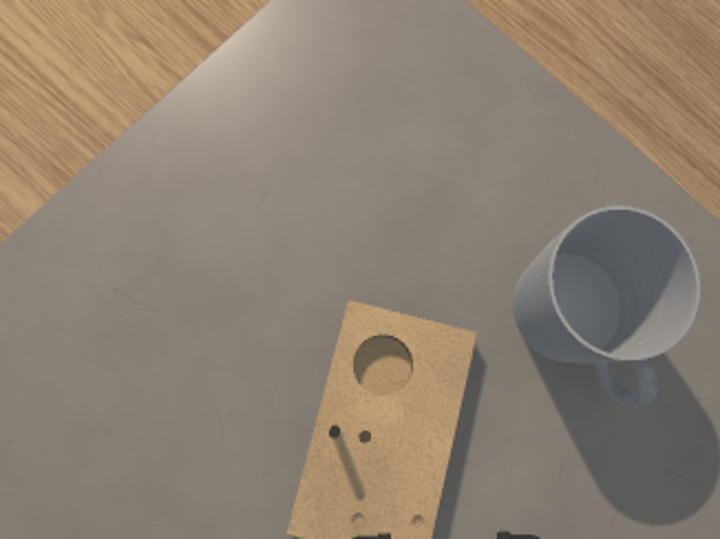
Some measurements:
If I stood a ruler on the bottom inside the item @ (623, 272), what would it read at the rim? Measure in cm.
Around 9.6 cm.

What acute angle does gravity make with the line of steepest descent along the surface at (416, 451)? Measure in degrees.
Around 90°.

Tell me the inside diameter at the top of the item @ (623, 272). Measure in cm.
Around 8.3 cm.

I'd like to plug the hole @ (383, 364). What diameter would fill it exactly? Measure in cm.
Around 3.9 cm.

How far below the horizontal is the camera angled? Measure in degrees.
Around 79°.

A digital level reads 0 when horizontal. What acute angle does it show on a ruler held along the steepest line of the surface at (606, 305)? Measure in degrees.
Around 1°.

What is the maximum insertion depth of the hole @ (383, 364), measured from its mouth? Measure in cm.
Around 1.4 cm.

